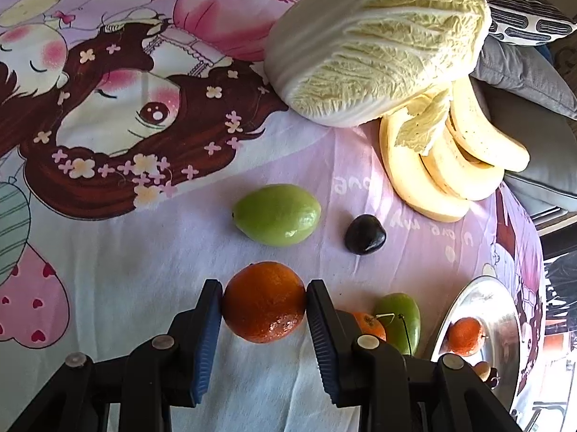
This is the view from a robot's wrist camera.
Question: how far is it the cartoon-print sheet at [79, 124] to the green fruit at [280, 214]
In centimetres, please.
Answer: 14.9 cm

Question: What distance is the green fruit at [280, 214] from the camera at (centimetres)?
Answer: 16.8 cm

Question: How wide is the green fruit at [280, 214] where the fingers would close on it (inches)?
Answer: 1.5 in

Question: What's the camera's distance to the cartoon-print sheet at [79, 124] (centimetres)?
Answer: 16.4 cm

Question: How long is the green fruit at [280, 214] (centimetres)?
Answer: 5.4 cm

